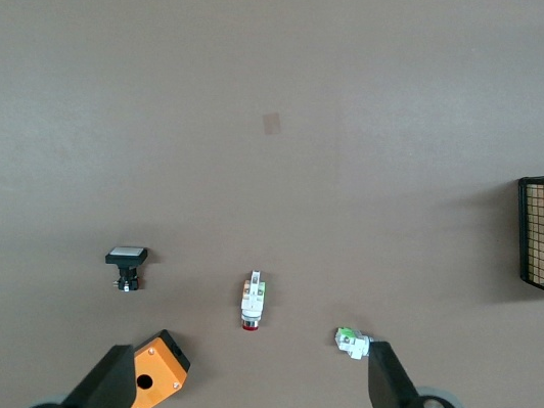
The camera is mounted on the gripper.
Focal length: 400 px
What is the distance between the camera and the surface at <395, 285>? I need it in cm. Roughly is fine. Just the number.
59
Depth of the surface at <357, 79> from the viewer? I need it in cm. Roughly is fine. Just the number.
56
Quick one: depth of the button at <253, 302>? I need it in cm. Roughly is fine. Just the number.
56
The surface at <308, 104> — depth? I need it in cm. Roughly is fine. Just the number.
57
